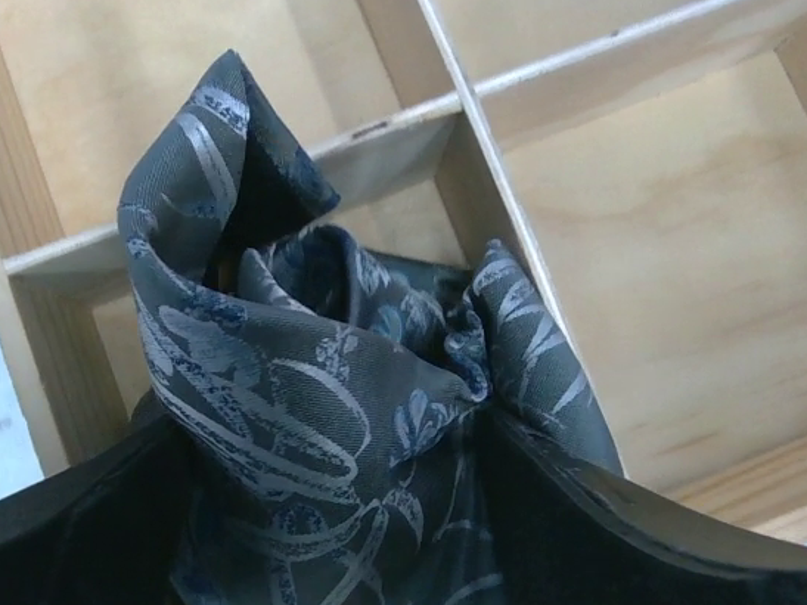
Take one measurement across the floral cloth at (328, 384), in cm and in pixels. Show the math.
Actual size ≈ 8.5 cm
Opposite edges: (177, 589), (418, 263)
Apparent size = √((418 - 177)² + (589 - 263)²) = 405 px
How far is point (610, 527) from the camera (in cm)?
8.2
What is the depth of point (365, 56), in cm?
19.0
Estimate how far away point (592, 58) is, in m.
0.144
